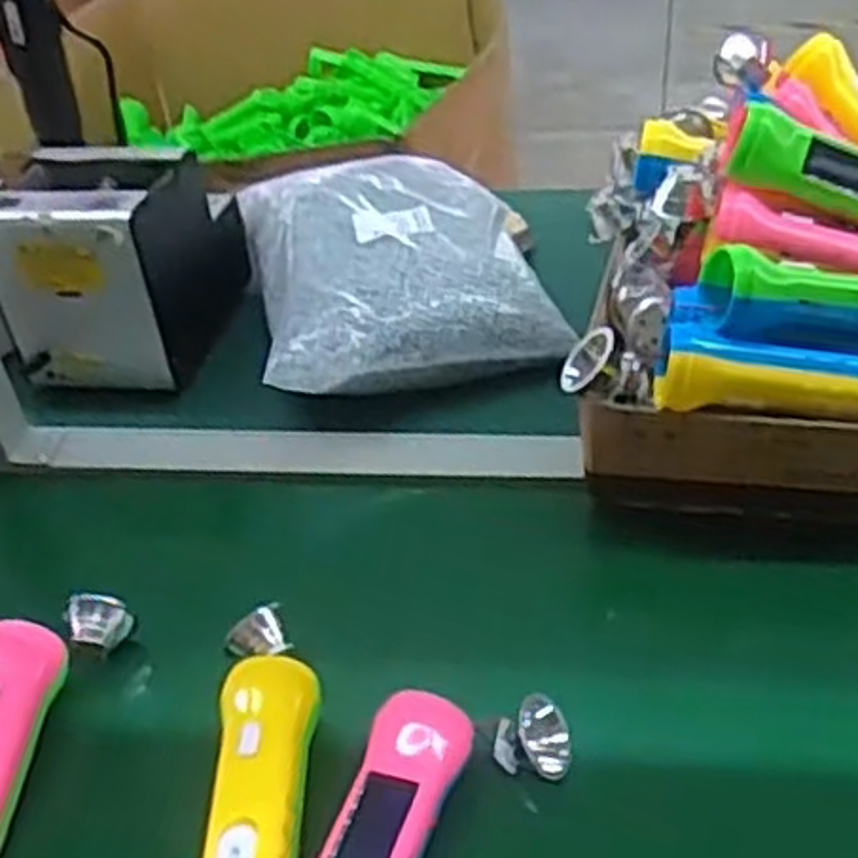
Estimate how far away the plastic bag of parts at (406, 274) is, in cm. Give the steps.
Endpoints: (267, 329), (575, 332)
Actual size ≈ 24.0 cm
Size in the image = √((575 - 267)² + (332 - 329)²) = 308 px
Focal length ≈ 1160 px
Distance from the camera = focal length · actual size / size in the image = 1160 · 24.0 / 308 = 90.4 cm
